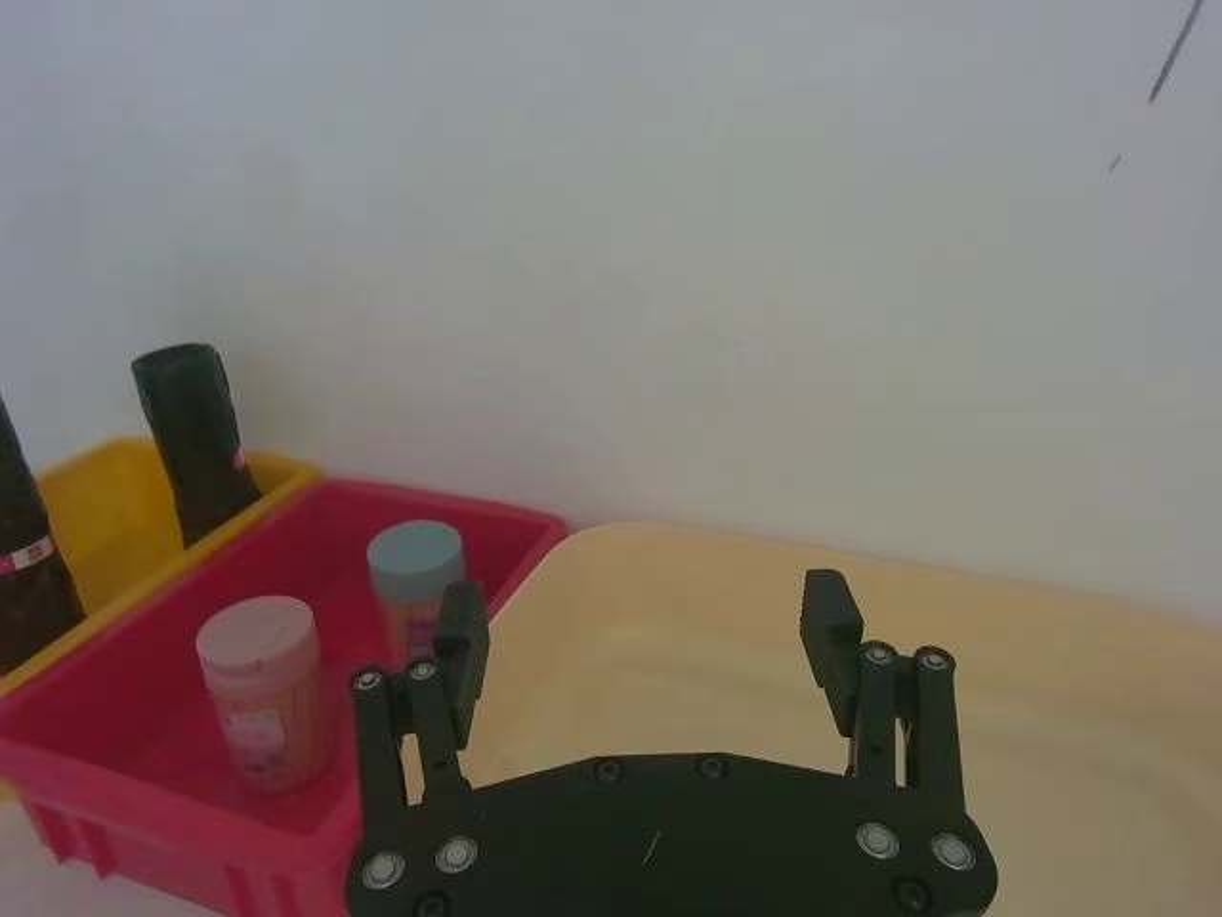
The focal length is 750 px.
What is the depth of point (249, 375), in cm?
50.3
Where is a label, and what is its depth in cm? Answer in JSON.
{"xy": [35, 553], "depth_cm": 37.5}
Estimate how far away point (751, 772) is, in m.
0.114
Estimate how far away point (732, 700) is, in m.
0.408
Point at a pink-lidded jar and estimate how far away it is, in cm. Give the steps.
Pixel: (260, 654)
Opposite edges: (247, 601), (291, 787)
Size in pixels = sqrt((291 - 247)**2 + (787 - 601)**2) = 191 px
Actual size ~ 9.0 cm
Depth = focal length * actual size / size in pixels = 750 * 9.0 / 191 = 35.3 cm
